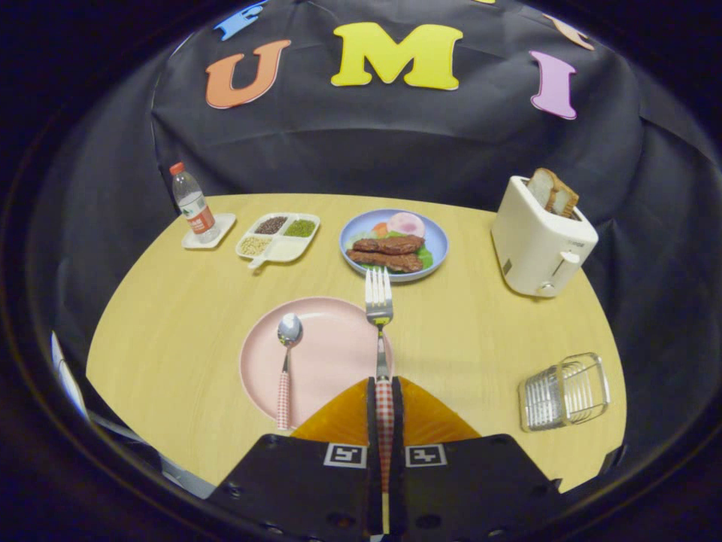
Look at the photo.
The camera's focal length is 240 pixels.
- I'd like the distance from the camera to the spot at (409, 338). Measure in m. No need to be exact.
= 0.33
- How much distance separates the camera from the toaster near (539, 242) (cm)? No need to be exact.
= 29
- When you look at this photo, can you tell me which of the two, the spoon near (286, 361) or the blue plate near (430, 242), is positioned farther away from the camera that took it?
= blue plate
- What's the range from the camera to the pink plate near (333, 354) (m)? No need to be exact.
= 0.31
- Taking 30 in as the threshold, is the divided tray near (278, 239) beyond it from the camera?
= no
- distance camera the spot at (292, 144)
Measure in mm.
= 617
